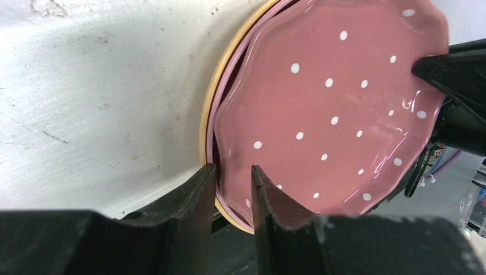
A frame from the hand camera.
distance from fingertips to the yellow plate near column 260, row 11?
0.093 meters
how far do the fingers have to go forward to get to the pink plate near column 326, row 116
0.052 meters
Find the left/right offset of the pink plate near column 326, row 116 relative to the tips of the gripper.
right 0.069 meters
